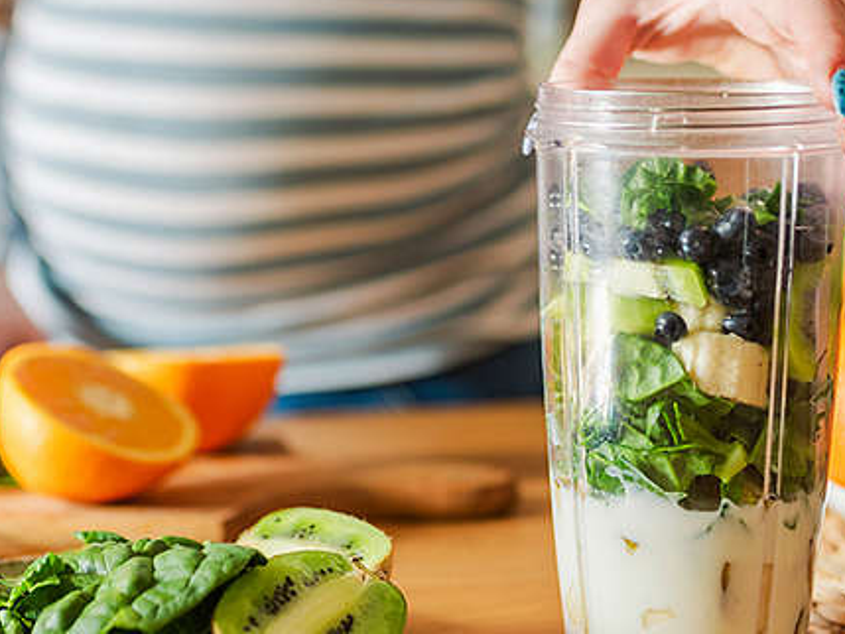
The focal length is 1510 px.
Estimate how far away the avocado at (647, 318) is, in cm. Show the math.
Opposite edges: (613, 305), (675, 310)
Actual size: about 1.9 cm
Apparent size = sqrt((675 - 613)^2 + (310 - 305)^2) = 62 px
Distance from the camera = focal length * actual size / apparent size = 1510 * 1.9 / 62 = 46.3 cm
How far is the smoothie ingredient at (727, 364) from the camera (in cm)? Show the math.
Opposite edges: (673, 349), (769, 374)
Actual size: about 3.0 cm
Apparent size = sqrt((769 - 673)^2 + (374 - 349)^2) = 99 px
Distance from the camera = focal length * actual size / apparent size = 1510 * 3.0 / 99 = 45.8 cm
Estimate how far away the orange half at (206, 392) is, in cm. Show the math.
Opposite edges: (109, 358), (282, 351)
Actual size: about 9.1 cm
Apparent size = sqrt((282 - 109)^2 + (358 - 351)^2) = 173 px
Distance from the camera = focal length * actual size / apparent size = 1510 * 9.1 / 173 = 79.4 cm
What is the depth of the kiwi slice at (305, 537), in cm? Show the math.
Opposite edges: (241, 532), (393, 556)
Actual size: about 5.5 cm
Apparent size = sqrt((393 - 241)^2 + (556 - 532)^2) = 154 px
Distance from the camera = focal length * actual size / apparent size = 1510 * 5.5 / 154 = 53.9 cm
